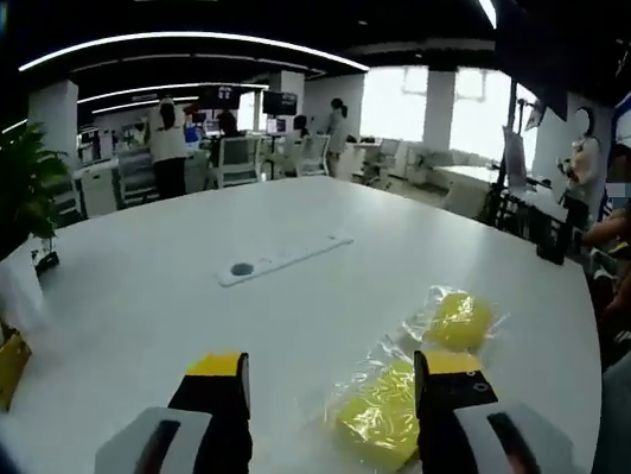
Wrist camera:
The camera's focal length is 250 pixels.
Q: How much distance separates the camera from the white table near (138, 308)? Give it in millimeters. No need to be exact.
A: 298 millimetres.
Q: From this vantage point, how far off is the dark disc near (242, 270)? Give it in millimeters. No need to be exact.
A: 418 millimetres.
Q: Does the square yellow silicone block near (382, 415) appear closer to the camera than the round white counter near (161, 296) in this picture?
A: Yes.
